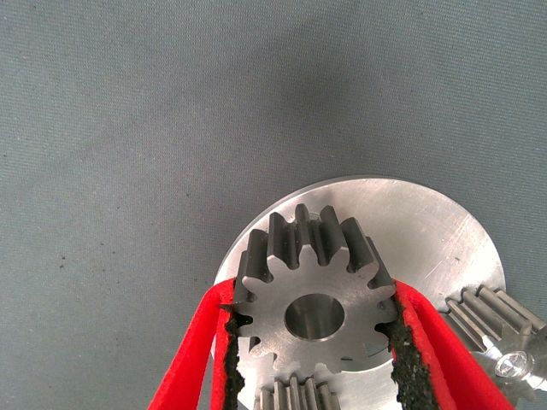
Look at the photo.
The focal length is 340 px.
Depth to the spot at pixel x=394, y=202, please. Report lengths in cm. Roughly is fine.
Around 14 centimeters
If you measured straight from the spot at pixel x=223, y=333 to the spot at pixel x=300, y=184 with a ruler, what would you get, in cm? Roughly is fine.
Around 8 centimeters
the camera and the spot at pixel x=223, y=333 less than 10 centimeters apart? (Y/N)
Y
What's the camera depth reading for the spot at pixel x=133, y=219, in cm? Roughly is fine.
Around 14 centimeters
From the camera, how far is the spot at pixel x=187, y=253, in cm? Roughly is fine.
Around 15 centimeters
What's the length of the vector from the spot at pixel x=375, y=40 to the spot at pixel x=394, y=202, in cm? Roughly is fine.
Around 6 centimeters
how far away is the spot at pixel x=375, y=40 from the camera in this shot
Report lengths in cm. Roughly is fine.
Around 13 centimeters
